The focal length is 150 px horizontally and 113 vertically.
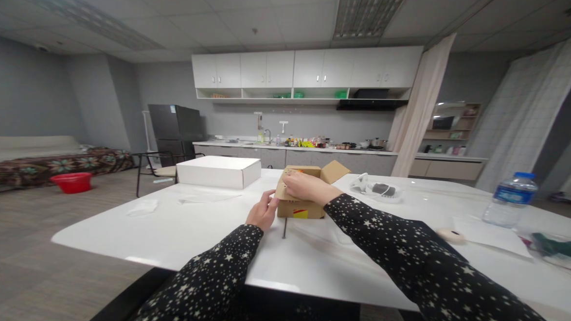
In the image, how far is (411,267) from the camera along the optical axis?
0.583 feet

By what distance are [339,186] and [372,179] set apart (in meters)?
0.68

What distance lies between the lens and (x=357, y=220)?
0.782 feet

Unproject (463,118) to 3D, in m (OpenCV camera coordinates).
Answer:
(2.912, -0.911, 2.384)

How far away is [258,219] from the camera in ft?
1.19

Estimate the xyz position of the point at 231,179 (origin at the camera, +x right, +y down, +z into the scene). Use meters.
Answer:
(-0.248, 0.121, 0.719)

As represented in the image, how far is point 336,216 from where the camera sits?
0.863 feet

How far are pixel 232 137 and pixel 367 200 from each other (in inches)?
115.01

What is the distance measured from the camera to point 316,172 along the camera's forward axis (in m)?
0.64

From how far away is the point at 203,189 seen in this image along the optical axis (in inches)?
28.45

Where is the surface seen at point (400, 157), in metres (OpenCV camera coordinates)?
(1.643, -0.045, 2.102)

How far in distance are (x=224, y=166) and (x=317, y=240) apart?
56.8 centimetres

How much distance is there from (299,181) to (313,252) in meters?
0.22

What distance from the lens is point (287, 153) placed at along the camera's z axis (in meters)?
2.40

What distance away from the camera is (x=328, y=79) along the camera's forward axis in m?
2.15

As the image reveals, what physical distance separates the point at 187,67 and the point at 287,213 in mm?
3385

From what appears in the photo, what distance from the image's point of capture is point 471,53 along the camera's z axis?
1.82 metres
